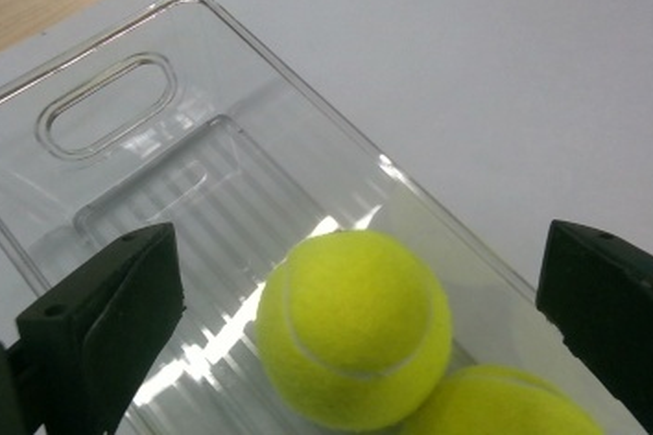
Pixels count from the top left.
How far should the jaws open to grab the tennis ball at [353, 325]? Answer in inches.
2.3 inches
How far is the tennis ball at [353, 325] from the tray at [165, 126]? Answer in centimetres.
15.0 centimetres
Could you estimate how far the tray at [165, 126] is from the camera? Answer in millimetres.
206 millimetres
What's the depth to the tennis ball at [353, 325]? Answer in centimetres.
11.3 centimetres
